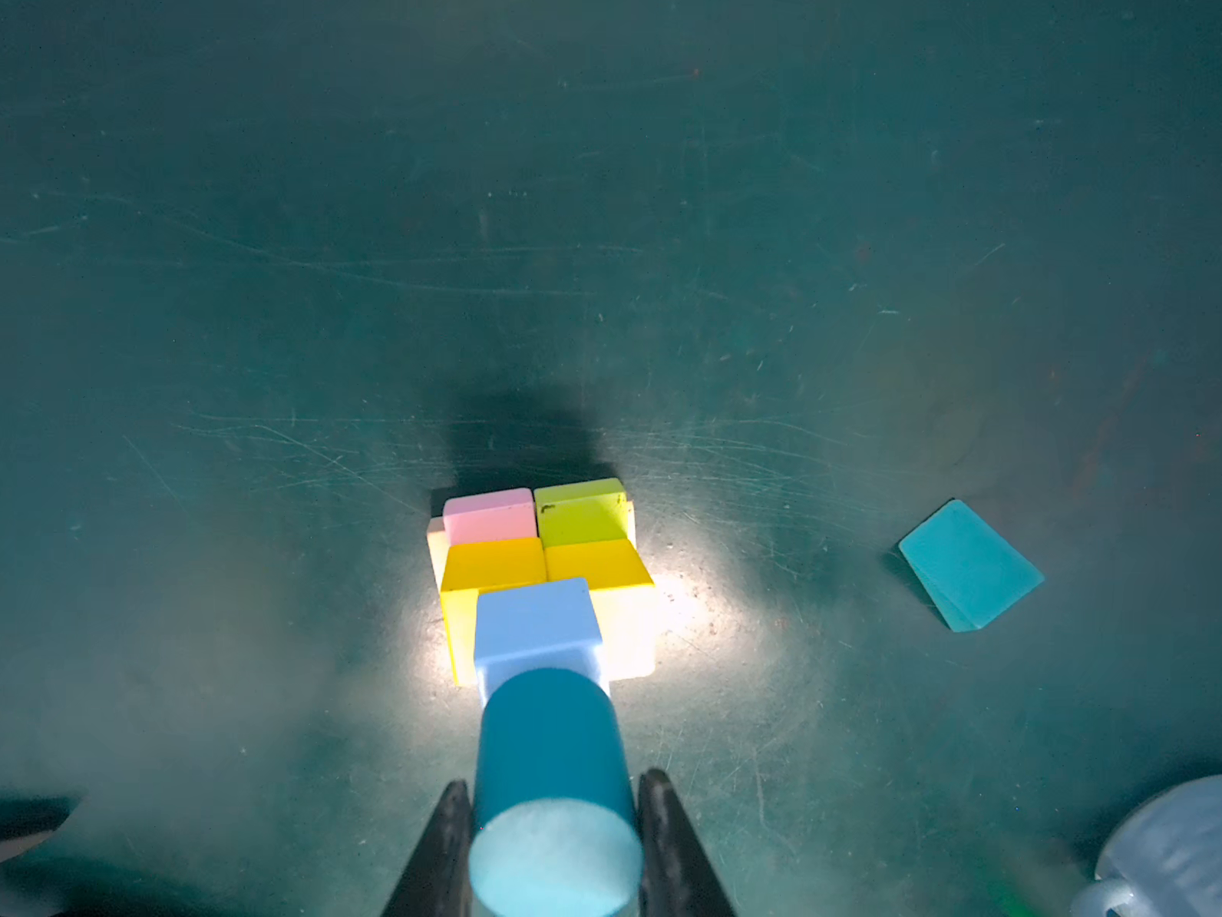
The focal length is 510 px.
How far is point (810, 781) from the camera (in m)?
0.263
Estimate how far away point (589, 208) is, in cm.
16.7
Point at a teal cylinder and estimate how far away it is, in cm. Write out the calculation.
Position in the image: (554, 851)
Edges: (475, 792), (631, 792)
Size in the image = 631 - 475 = 156 px
Physical size: about 2.7 cm
Distance from the camera = focal length * physical size / size in the image = 510 * 2.7 / 156 = 8.8 cm
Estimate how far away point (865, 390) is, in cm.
19.6
